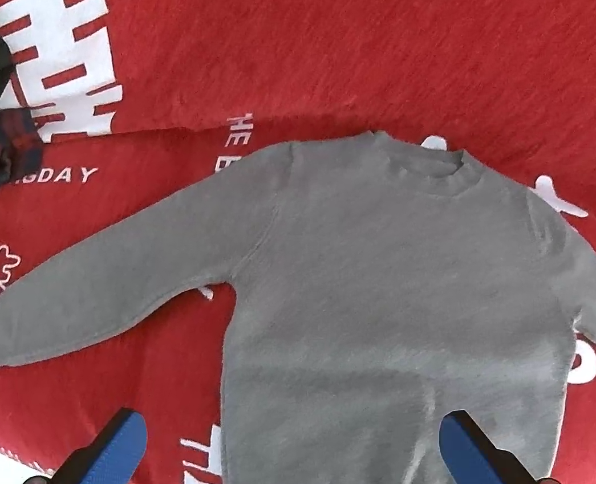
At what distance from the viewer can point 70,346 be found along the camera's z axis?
0.32 meters

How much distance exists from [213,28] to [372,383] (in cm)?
38.0

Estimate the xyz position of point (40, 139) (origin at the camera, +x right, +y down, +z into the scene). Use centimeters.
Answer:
(-37.7, -17.4, 40.7)

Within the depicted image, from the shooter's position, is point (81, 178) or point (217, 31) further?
point (81, 178)

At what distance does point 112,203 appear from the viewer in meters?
0.40

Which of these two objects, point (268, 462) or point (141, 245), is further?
point (141, 245)

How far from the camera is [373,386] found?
0.28 meters

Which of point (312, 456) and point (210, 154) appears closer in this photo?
point (312, 456)

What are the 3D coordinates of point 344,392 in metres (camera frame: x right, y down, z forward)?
(0.041, 0.130, 0.285)

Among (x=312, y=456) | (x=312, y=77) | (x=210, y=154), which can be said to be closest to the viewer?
(x=312, y=456)

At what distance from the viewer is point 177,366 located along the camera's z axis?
1.115 ft

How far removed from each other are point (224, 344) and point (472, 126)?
373 millimetres

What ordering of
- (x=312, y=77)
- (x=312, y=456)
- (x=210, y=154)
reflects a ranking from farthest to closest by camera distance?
(x=210, y=154) → (x=312, y=77) → (x=312, y=456)

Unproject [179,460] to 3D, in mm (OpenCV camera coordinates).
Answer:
(-128, 229, 306)

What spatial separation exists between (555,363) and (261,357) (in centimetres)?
32.4

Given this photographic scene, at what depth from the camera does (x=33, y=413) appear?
31.0 centimetres

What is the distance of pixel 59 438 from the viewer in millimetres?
309

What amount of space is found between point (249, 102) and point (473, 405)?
399mm

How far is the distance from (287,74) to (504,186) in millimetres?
295

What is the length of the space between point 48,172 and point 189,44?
272 millimetres

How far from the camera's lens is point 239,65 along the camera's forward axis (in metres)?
0.34

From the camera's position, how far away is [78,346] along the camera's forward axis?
1.063 feet

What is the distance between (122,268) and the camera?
35.0 cm
